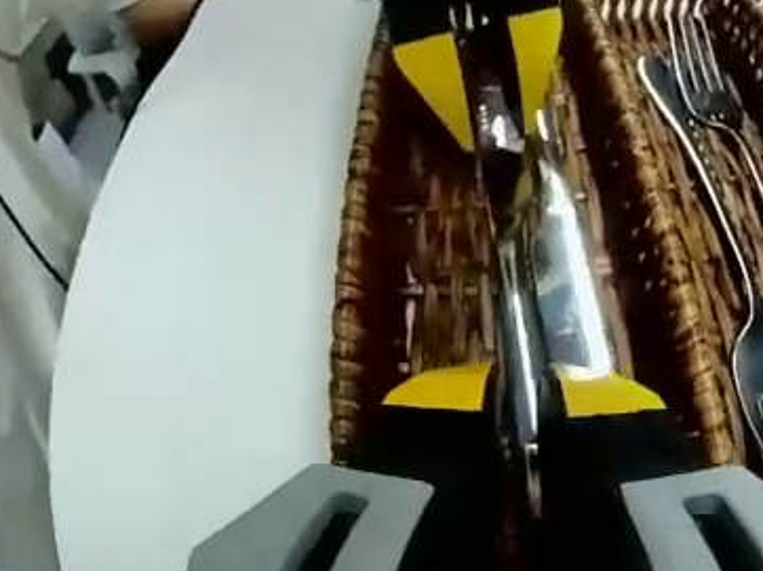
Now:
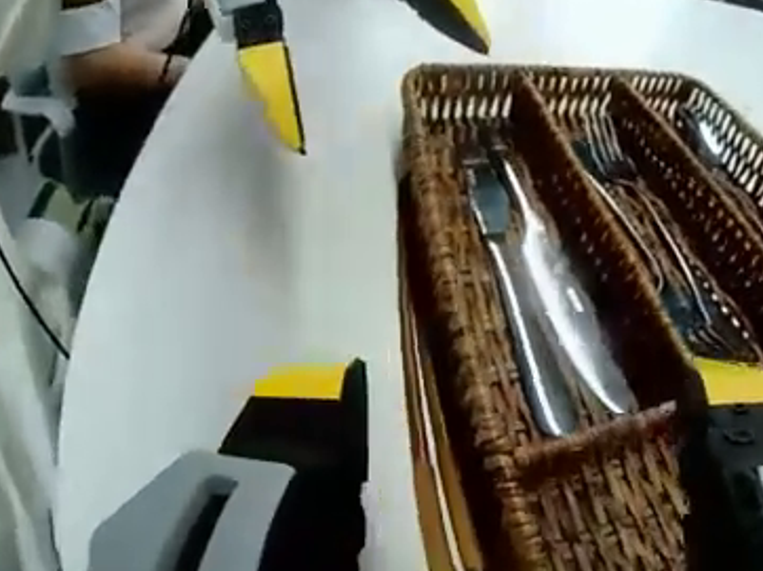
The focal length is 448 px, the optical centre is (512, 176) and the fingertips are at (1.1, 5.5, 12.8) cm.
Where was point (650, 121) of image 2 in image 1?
out of view
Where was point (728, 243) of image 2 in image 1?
out of view
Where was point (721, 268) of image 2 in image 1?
out of view
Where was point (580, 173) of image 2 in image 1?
[637, 119]
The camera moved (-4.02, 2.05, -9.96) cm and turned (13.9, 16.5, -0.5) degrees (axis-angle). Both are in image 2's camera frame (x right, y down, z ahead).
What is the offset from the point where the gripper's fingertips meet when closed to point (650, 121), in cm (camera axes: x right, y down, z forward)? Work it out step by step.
In image 1: out of view, so can't triangulate
Depth by eye ≈ 30.9 cm
Right of the camera ≈ 9.9 cm
Down from the camera ≈ -4.0 cm
From the fingertips = (right, down, depth) - fingertips = (9.9, -4.0, 30.9) - (1.1, 5.5, 12.8) = (8.8, -9.5, 18.1) cm
Would the fingertips close on that exact spot? no
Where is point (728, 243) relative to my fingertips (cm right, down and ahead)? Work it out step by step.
In image 1: out of view, so can't triangulate
Depth by eye ≈ 24.0 cm
Right of the camera ≈ 12.7 cm
Down from the camera ≈ 4.0 cm
From the fingertips = (right, down, depth) - fingertips = (12.7, 4.0, 24.0) - (1.1, 5.5, 12.8) = (11.6, -1.5, 11.2) cm
Would the fingertips close on that exact spot? no
